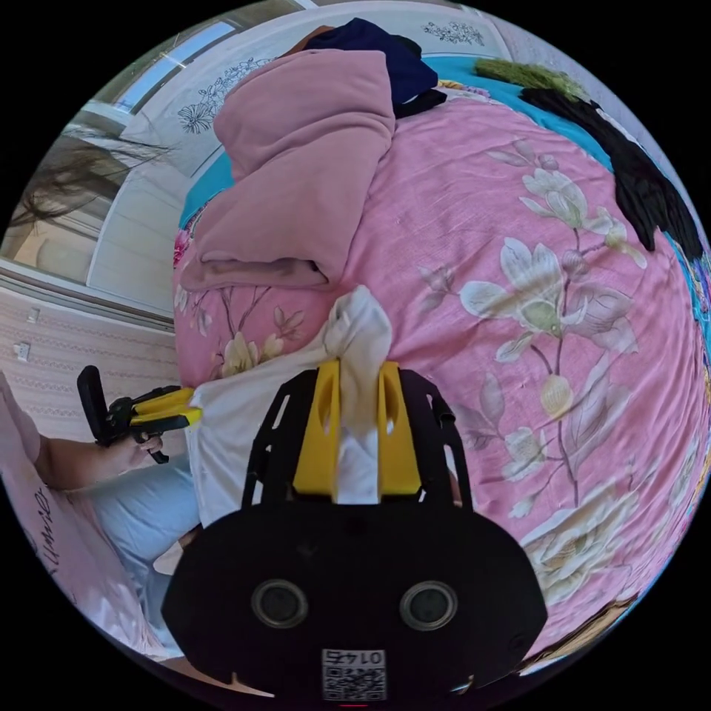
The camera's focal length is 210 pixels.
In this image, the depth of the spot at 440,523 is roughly 4 cm.
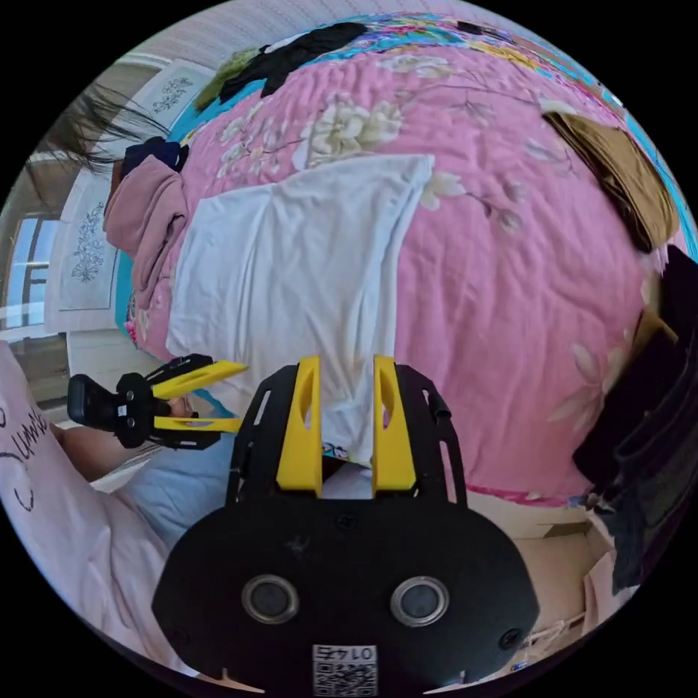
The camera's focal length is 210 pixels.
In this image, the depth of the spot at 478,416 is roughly 16 cm.
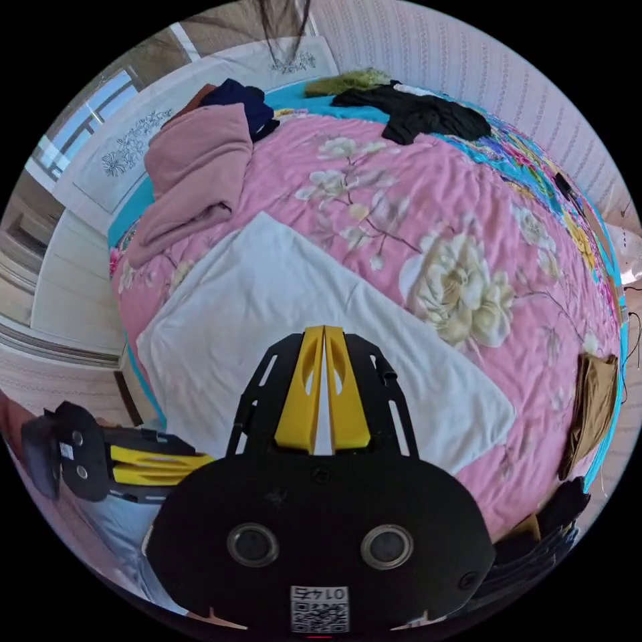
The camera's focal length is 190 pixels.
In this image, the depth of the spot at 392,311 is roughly 19 cm.
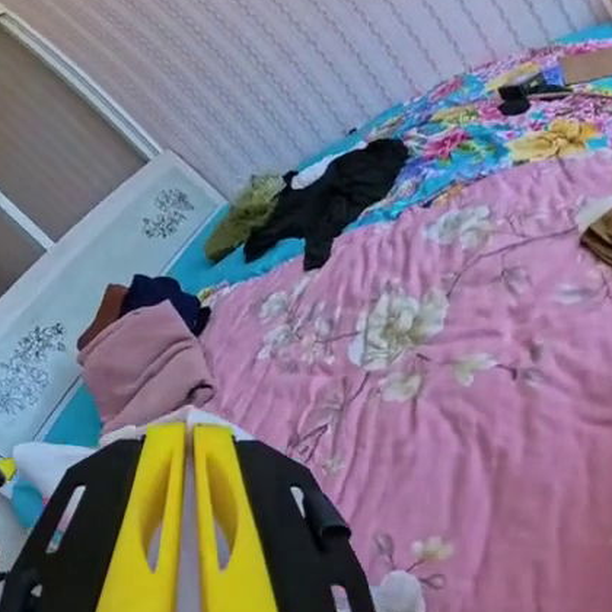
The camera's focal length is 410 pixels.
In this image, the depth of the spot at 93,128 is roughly 187 cm.
